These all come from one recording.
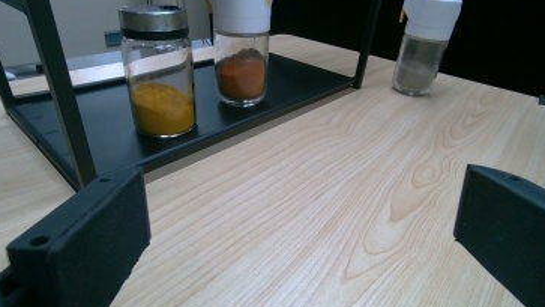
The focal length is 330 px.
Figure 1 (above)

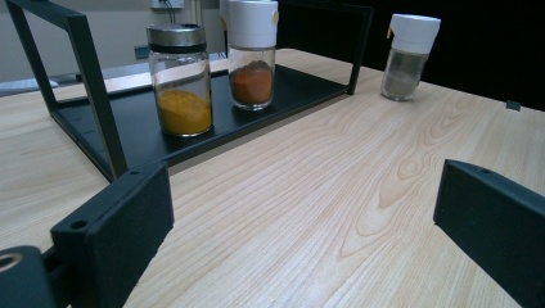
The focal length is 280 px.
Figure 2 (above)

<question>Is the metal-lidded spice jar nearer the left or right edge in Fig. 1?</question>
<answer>left</answer>
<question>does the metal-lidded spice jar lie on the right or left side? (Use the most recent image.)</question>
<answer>left</answer>
